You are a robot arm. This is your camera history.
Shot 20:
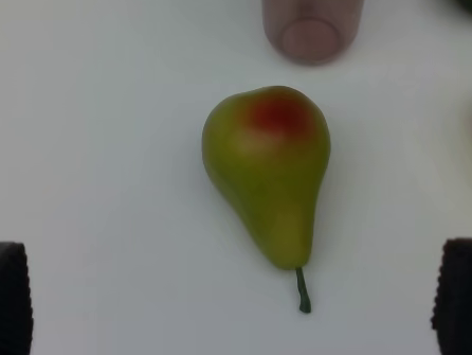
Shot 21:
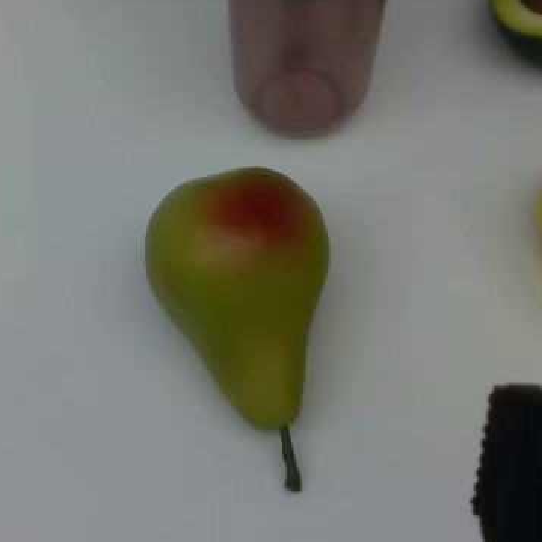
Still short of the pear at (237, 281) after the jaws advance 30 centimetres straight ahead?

No.

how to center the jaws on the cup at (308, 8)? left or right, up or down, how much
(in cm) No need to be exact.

Right 5 centimetres, then up 0 centimetres.

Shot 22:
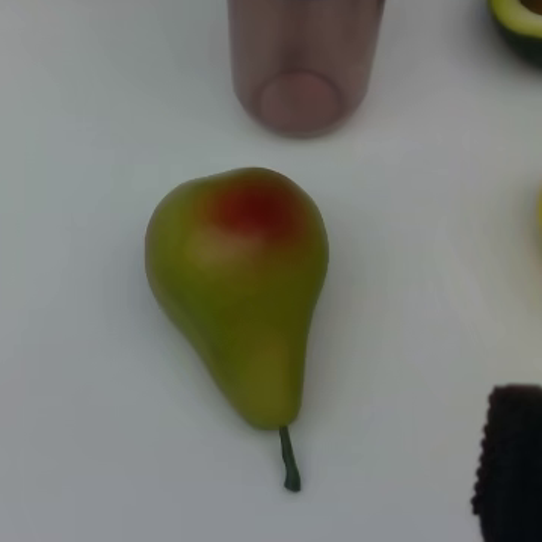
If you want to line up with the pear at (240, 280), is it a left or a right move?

Right.

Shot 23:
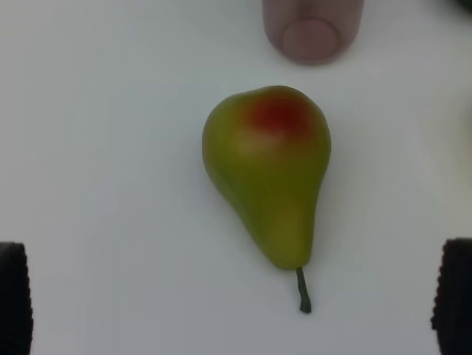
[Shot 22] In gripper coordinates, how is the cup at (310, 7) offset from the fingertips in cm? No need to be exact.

Right 5 centimetres, then up 0 centimetres, then forward 25 centimetres.

